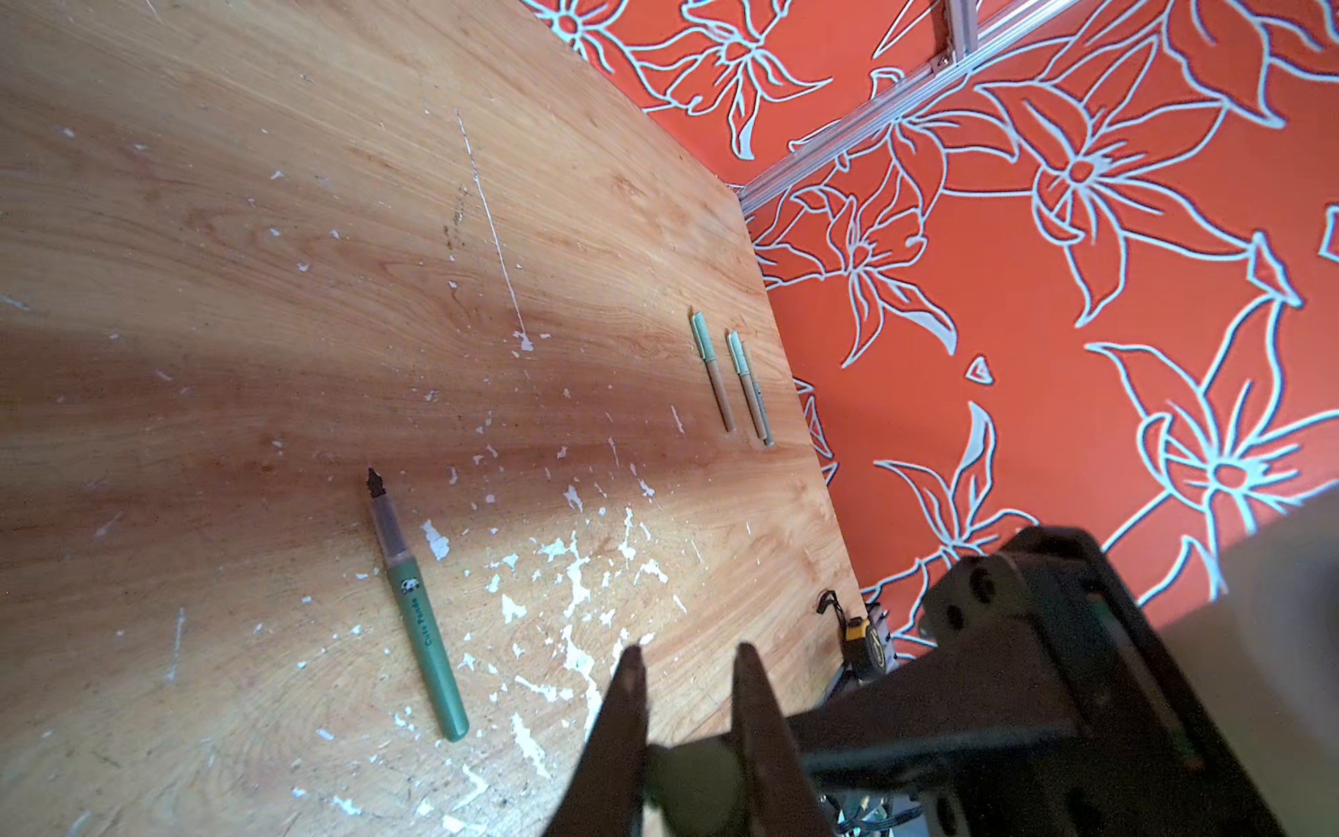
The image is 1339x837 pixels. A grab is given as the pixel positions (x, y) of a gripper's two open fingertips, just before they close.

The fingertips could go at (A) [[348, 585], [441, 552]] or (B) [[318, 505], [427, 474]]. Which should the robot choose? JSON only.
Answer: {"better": "A", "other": "off_balance"}

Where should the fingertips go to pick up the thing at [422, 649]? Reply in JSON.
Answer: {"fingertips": [[372, 624], [443, 588]]}

